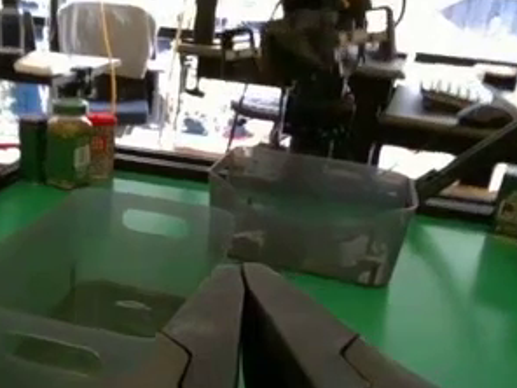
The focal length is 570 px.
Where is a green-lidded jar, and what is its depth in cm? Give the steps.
Position in the image: (68, 124)
Edges: (47, 141), (89, 144)
Size in pixels = √((89 - 47)² + (144 - 141)²) = 42 px
Actual size ≈ 5.1 cm
Depth = focal length · actual size / size in pixels = 570 · 5.1 / 42 = 69.2 cm
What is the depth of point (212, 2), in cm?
119.2
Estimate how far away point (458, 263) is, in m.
0.60
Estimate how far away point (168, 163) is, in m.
0.82
